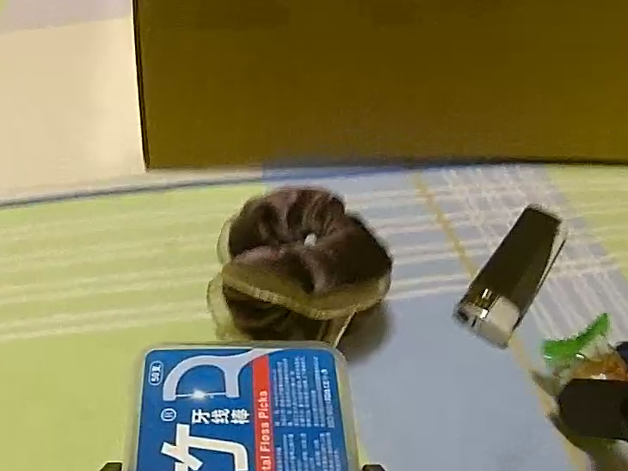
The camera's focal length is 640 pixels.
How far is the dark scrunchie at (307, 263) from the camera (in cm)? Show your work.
Actual size: about 5.1 cm
Edge pixels: (226, 265), (391, 265)
Size in the image = 391 - 226 = 165 px
Depth = focal length * actual size / size in the image = 640 * 5.1 / 165 = 19.8 cm
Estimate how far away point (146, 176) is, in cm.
27.0
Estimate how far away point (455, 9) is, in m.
0.222
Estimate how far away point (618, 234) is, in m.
0.267
